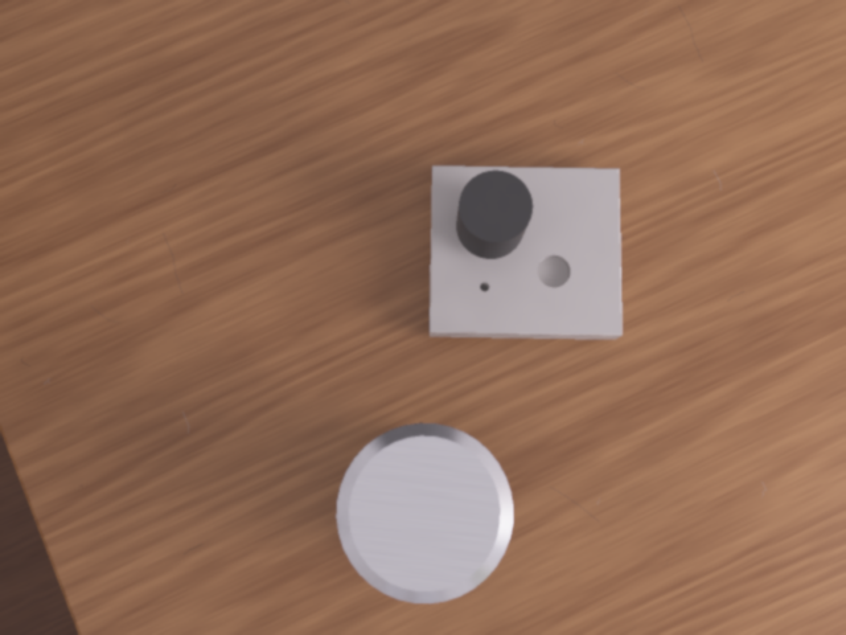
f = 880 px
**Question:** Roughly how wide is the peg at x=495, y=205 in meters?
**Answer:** 0.03 meters

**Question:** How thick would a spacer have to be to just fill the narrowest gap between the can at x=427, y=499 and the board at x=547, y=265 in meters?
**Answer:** 0.04 meters

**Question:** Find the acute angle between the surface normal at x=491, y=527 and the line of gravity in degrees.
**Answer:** 0 degrees

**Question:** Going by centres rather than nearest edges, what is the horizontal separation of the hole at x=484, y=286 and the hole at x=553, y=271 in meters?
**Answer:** 0.03 meters

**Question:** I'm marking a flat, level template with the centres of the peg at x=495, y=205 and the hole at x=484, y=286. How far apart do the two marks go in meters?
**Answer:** 0.03 meters

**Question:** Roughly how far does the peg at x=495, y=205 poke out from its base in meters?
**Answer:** 0.03 meters

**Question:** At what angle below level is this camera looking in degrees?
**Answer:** 81 degrees

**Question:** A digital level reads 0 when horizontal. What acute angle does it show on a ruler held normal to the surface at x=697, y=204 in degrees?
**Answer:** 90 degrees

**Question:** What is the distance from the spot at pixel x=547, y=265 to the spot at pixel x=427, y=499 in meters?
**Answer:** 0.17 meters

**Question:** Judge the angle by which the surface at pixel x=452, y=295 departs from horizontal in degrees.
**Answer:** 0 degrees

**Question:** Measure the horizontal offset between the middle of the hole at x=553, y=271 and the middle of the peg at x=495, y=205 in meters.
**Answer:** 0.04 meters

